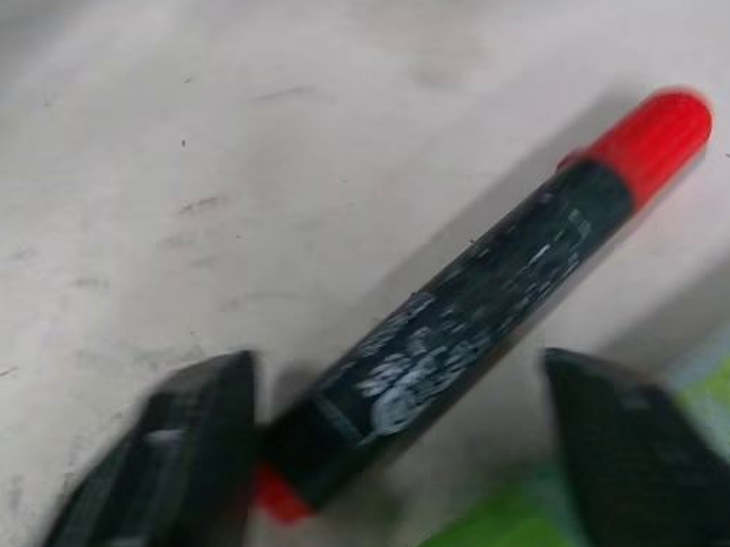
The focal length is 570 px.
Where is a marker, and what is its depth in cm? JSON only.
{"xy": [388, 390], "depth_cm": 9.8}
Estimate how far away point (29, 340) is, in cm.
12.3
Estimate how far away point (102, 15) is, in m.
0.161
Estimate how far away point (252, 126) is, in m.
0.140
